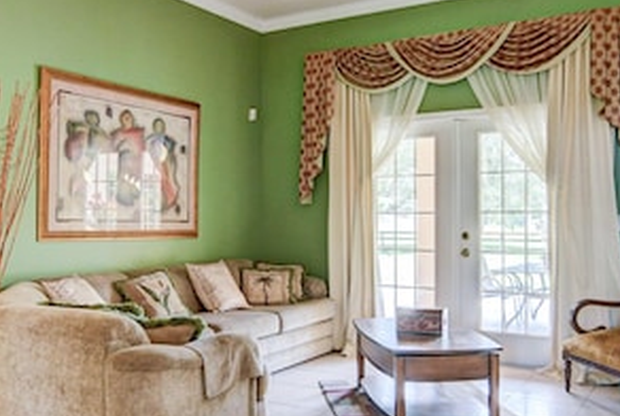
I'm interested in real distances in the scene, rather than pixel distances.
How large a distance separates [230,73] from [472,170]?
2.39m

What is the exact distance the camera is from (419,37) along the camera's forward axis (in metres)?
5.77

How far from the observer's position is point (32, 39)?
4.45 meters

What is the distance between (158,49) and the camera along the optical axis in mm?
5445

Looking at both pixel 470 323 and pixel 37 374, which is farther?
pixel 470 323

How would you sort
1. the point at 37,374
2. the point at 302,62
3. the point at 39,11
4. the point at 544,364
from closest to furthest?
the point at 37,374 < the point at 39,11 < the point at 544,364 < the point at 302,62

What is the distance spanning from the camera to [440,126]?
5.79 m

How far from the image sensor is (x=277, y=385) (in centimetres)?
495

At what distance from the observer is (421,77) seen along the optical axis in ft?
18.7

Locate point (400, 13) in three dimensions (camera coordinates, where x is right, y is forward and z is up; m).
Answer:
(0.80, 5.92, 1.72)

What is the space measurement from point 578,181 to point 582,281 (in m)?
0.75

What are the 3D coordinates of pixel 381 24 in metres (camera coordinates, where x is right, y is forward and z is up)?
(0.64, 6.01, 1.65)

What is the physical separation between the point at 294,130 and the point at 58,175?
8.22 feet

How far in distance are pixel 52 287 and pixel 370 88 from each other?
10.5 ft

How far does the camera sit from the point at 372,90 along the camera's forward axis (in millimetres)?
5939

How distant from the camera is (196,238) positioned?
5.86 metres

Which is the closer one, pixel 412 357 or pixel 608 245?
pixel 412 357

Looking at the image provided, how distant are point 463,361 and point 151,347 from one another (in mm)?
1826

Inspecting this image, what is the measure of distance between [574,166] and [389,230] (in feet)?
5.49

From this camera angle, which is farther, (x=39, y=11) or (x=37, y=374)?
(x=39, y=11)

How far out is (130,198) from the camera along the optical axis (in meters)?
5.18

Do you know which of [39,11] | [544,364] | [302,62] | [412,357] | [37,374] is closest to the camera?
[37,374]

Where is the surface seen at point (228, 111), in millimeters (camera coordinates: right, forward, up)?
(-760, 6228, 901)
